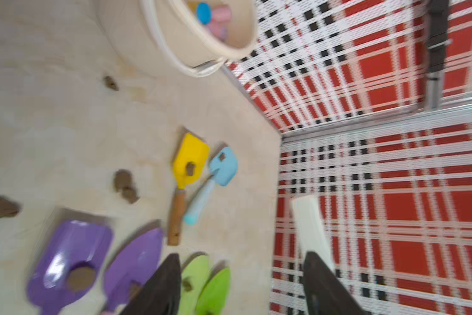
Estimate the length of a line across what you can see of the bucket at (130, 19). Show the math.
Real size ≈ 24.7 cm
Edge pixels: (98, 15), (256, 15)
Size in pixels = 256 - 98 = 158 px
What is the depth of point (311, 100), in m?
0.696
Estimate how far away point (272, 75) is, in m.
0.650
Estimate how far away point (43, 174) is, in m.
0.259
